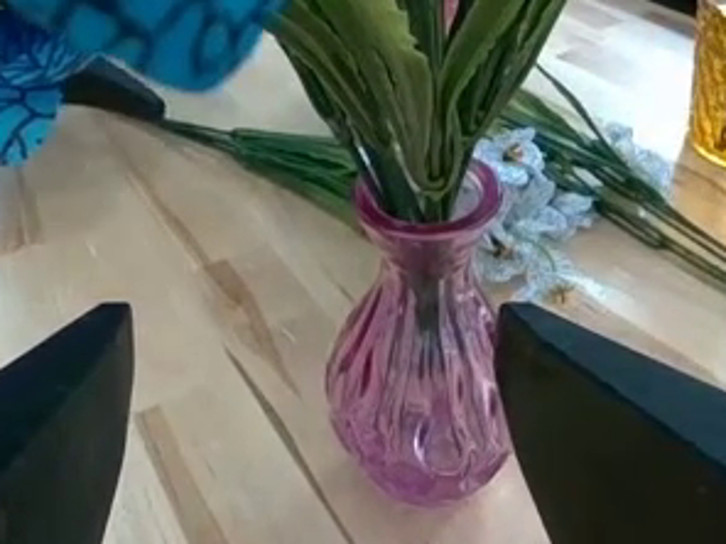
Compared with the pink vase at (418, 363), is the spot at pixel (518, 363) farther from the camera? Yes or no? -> No
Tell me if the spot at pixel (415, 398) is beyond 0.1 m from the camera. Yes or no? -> Yes
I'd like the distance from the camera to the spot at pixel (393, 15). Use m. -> 0.142 m or so.
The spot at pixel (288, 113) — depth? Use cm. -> I'd estimate 45.3 cm.
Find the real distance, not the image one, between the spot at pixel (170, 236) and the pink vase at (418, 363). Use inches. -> About 7.5 in.
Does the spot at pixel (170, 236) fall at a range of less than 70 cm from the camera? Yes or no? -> Yes
